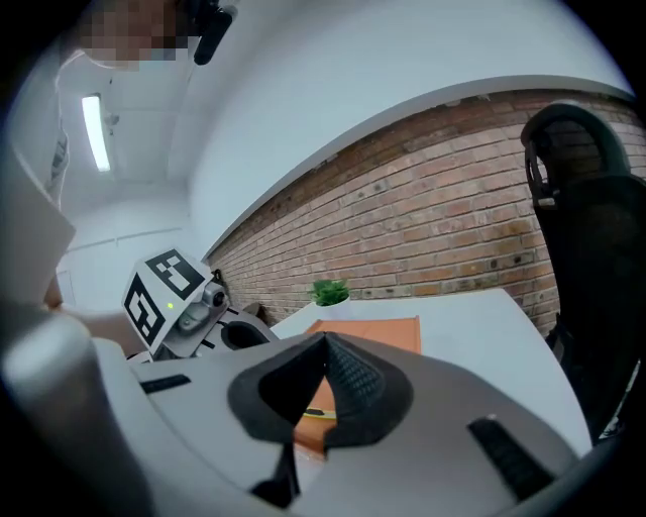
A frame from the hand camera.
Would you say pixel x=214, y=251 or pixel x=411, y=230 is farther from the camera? pixel x=214, y=251
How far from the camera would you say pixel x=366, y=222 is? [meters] 0.689
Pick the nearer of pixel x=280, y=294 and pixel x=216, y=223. pixel x=280, y=294
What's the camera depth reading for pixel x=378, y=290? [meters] 0.717
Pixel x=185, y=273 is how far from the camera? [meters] 0.138
